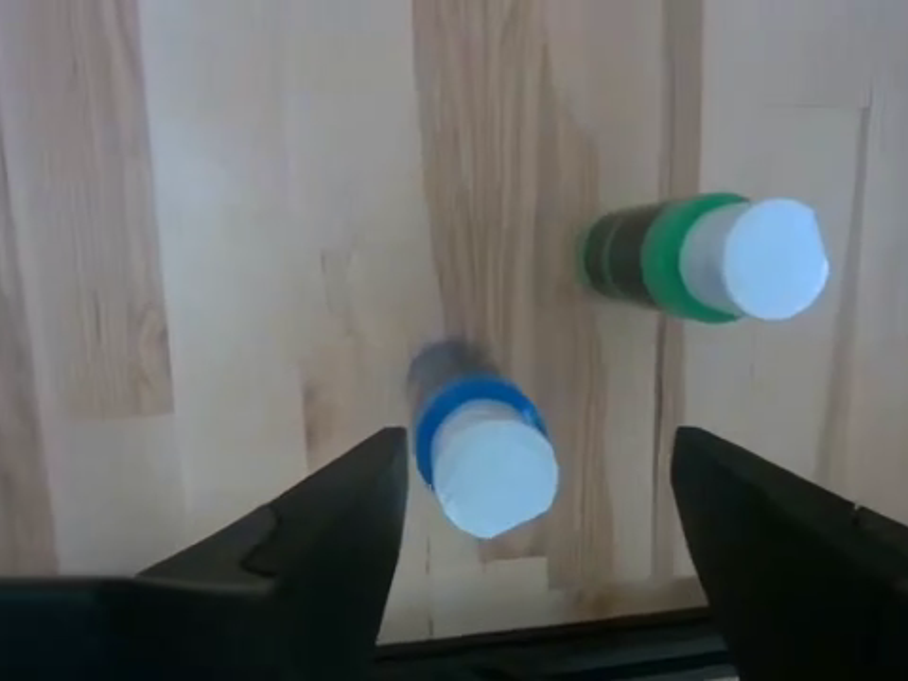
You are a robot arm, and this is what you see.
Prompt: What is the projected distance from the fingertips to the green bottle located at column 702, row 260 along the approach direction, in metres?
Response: Around 0.047 metres

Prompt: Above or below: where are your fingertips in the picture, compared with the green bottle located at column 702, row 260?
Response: Below

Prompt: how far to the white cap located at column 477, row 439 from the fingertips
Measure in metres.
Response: Around 0.028 metres

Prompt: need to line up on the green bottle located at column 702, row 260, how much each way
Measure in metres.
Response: Right by 0.039 metres, up by 0.025 metres

